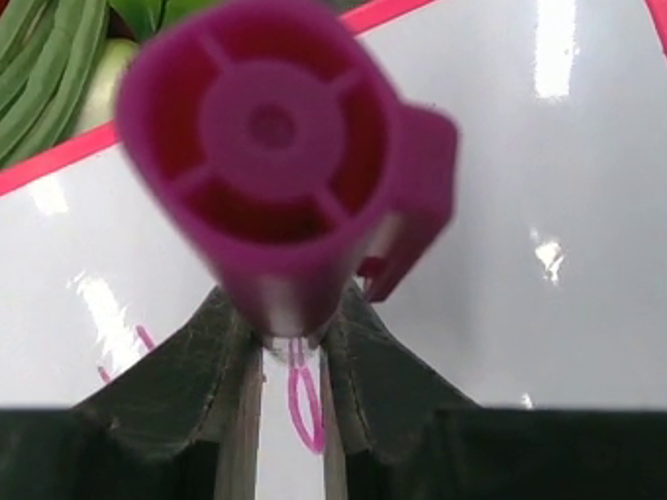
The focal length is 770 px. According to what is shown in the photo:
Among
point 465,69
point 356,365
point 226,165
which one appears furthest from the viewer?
point 465,69

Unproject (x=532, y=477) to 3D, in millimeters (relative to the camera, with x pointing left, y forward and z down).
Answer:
(-8, 34, 10)

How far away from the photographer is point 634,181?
0.598 ft

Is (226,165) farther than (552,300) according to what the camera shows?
No

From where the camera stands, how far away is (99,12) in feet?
0.999

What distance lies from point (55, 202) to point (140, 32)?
13.6 cm

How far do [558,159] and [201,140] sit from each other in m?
0.137

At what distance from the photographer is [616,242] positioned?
7.32 inches

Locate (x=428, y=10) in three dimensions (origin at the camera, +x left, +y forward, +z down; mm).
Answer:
(-22, 177, -56)

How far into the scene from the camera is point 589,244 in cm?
18.7

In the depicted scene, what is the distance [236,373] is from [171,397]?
0.011 metres

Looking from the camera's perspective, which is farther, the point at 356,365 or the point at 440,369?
the point at 440,369

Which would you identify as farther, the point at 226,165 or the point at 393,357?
the point at 393,357

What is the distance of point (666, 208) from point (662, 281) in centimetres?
1.7

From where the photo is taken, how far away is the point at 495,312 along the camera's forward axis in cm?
19.2

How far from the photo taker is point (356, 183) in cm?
6.6

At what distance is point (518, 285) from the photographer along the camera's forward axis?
19.1 cm

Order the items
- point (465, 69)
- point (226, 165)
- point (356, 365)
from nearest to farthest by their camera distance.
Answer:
point (226, 165) < point (356, 365) < point (465, 69)

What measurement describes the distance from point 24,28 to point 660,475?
0.321m

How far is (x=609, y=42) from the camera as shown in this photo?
0.175m

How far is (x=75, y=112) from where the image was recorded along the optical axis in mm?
308

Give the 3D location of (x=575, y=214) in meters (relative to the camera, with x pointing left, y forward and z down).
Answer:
(-0.058, 0.186, -0.009)
